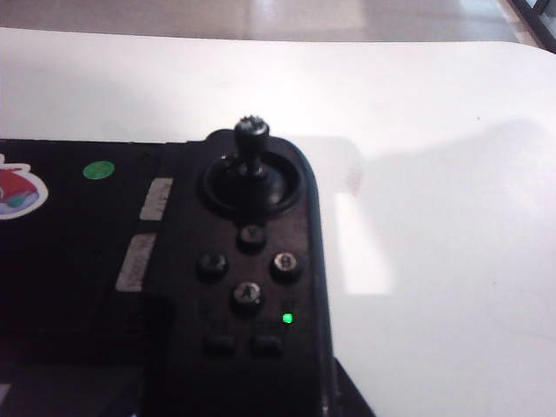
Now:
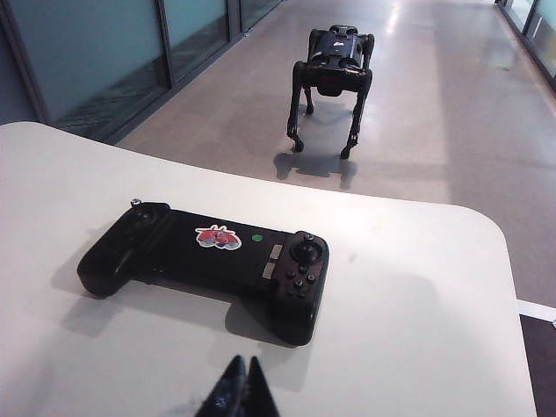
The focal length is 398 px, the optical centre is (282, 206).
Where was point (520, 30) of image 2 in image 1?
out of view
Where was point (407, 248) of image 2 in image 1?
[458, 134]
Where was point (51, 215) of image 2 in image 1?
out of view
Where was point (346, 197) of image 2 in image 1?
[299, 45]
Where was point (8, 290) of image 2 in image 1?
out of view
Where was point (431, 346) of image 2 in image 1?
out of view
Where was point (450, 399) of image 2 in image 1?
out of view
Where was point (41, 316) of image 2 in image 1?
out of view
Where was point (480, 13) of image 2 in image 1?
out of view
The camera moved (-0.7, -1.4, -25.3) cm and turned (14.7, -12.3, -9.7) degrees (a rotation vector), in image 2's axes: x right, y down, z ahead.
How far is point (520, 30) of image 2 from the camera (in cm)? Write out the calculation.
Match in image 1: out of view, so can't triangulate
Depth by eye ≈ 339.7 cm
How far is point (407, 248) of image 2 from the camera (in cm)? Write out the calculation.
Match in image 1: (458, 134)
Lens distortion: small
Without the rotation = (458, 134) rotated by (-14.7, 12.3, 9.7) degrees = (574, 277)
Shift in x = 574 - 407 = 167 px
Pixels from centre = 574 - 282 = 292 px
Depth = (focal length × move right - pixels from centre × move ahead) / shift = (398 × (-0.7) - 292 × (-25.3)) / 167 = (-278.6 - (-7387.6)) / 167 = 7109 / 167 = 42.6 cm
